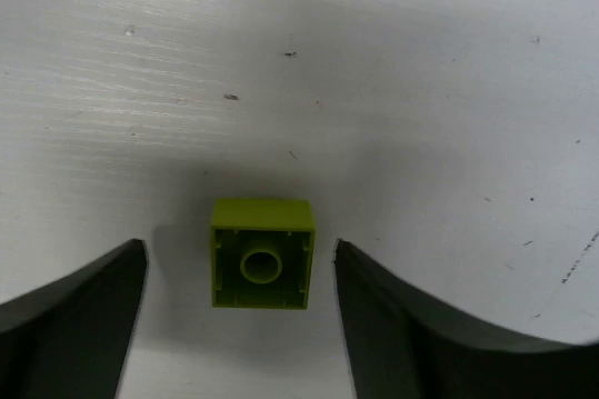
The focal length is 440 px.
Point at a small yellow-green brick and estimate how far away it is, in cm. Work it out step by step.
Position in the image: (260, 255)
Endpoints: (263, 200), (263, 307)
Size in the image = 307 - 200 = 107 px
Real size ≈ 3.5 cm
Distance = focal length · real size / size in the image = 440 · 3.5 / 107 = 14.4 cm
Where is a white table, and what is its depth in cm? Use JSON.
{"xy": [436, 62], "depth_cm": 13.1}
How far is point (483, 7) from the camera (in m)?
0.124
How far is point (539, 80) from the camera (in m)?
0.133
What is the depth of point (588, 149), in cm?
14.3
